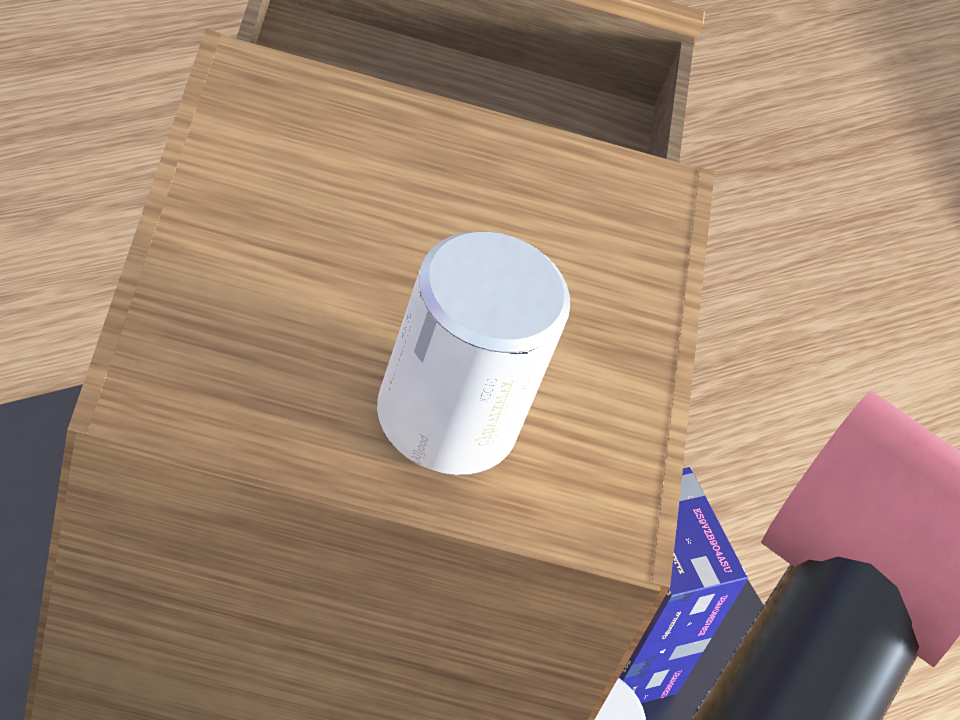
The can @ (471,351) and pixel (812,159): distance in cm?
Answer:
I get 214 cm.
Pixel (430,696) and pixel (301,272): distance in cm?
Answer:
I get 24 cm.
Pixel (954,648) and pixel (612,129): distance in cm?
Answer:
I get 140 cm.
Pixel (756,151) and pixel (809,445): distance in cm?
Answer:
I get 51 cm.
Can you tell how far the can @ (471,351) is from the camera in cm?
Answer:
About 101 cm.
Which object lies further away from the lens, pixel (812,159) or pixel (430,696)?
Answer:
That's pixel (812,159).
